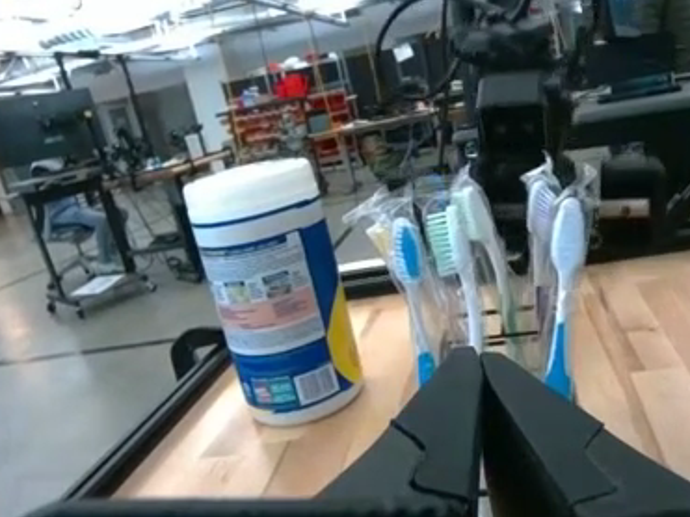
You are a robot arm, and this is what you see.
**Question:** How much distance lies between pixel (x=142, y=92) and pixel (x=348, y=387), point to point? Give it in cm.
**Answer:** Around 480.7 cm

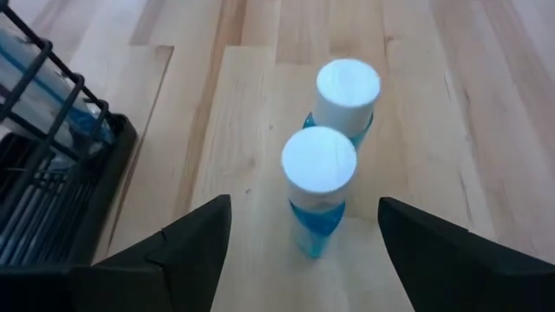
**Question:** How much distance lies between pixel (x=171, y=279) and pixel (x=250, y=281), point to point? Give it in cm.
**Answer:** Around 12.5 cm

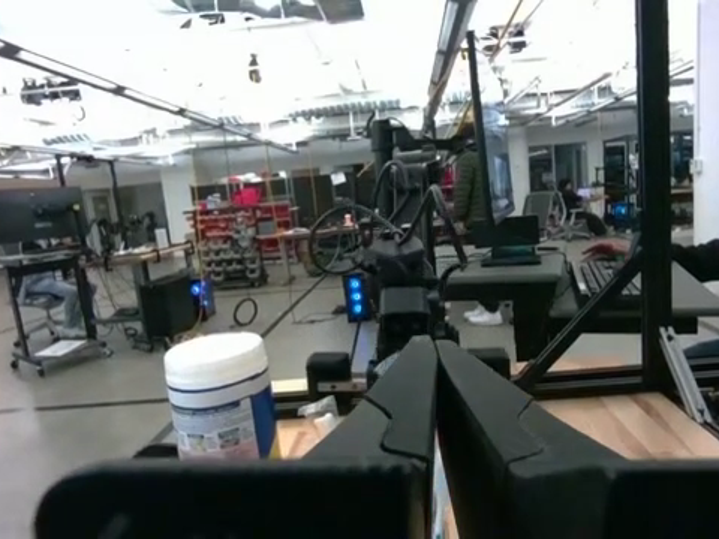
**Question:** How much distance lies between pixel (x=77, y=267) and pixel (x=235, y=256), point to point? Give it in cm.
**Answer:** Around 146.3 cm

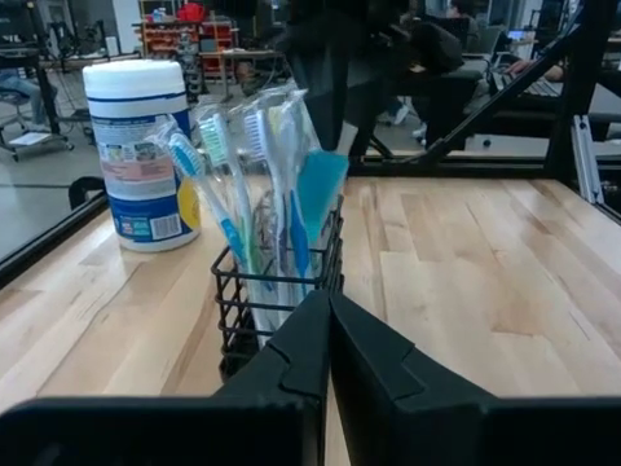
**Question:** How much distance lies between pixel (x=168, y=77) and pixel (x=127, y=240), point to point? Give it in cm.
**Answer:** Around 19.4 cm

